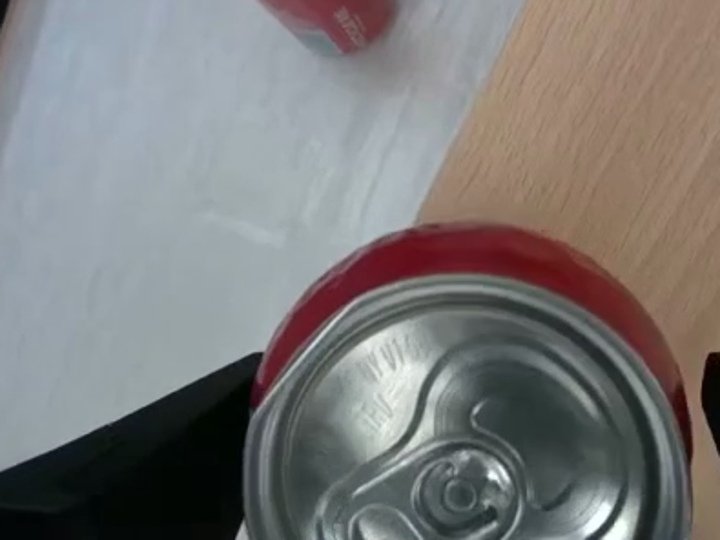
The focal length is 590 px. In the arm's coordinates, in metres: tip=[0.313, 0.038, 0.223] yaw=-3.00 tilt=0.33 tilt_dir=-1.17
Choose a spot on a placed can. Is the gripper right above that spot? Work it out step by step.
Placed can: at (467, 438)
Spot straight below the gripper: (484, 376)
Gap right in the image ≈ -0.002 m
Gap up in the image ≈ 0.000 m
Image right, in the arm's axes = (cos(yaw), sin(yaw)) = (cos(-3.00), sin(-3.00)) = (-0.990, -0.141)
Image up, in the arm's axes = (-sin(yaw), cos(yaw)) = (0.141, -0.990)
Move = gap right × image right + gap up × image up = -0.002 × (-0.990, -0.141) + 0.000 × (0.141, -0.990) = (0.002, 0.000) m
New position = tip + move = (0.313, 0.038) + (0.002, 0.000) = (0.315, 0.038) m
Distance to move = √(0.002² + 0.000²) = 0.002 m
Lined up (within 0.02 m)? 0.002 < 0.02, so yes
